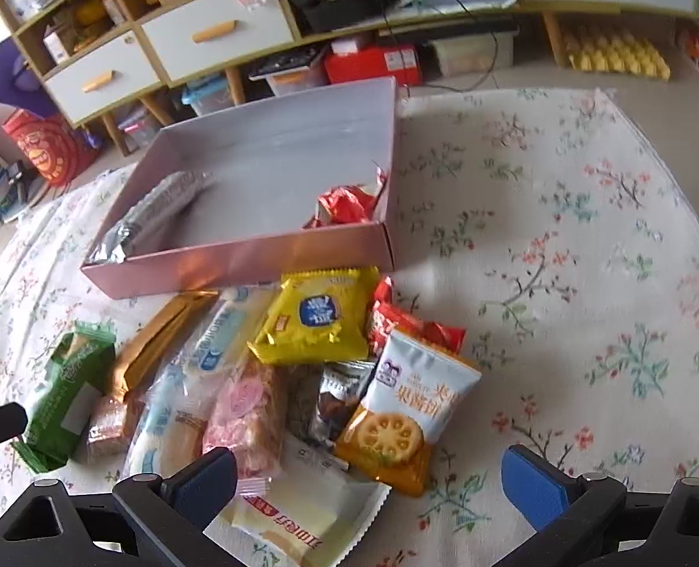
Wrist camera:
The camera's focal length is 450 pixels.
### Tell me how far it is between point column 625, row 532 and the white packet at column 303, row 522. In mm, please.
161

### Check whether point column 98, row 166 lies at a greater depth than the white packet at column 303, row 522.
Yep.

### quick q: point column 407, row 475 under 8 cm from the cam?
Nope.

